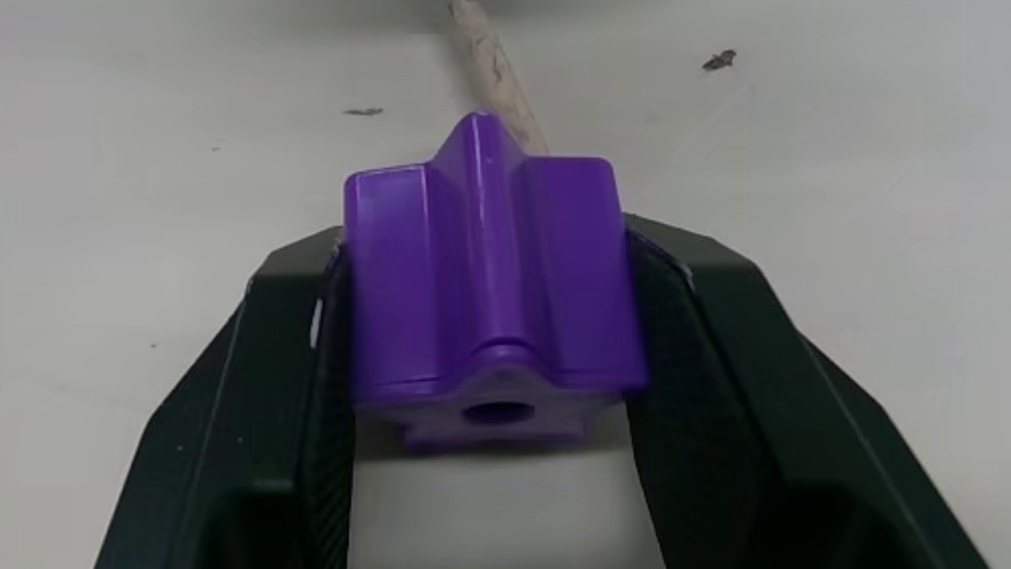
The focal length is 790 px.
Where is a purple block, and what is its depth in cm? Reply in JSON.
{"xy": [493, 301], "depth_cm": 7.4}
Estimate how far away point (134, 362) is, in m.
0.097
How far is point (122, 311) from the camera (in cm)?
10.0
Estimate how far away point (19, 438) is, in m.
0.091
